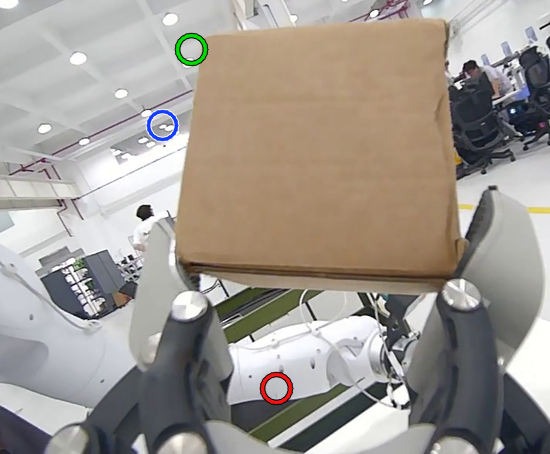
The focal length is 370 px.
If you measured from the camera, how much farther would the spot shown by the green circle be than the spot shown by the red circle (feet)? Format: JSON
{"result_ft": 17.0}

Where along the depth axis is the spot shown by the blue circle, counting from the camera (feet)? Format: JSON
{"result_ft": 21.1}

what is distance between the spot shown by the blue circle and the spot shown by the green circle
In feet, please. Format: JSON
{"result_ft": 4.4}

